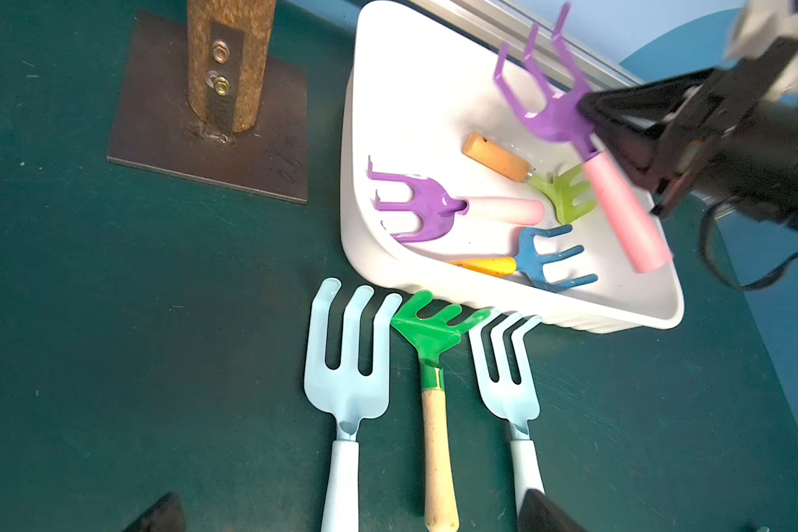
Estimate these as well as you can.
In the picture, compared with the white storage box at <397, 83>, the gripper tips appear lower.
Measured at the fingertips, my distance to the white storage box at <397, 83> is 14 in.
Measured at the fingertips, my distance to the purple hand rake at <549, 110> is 12 in.
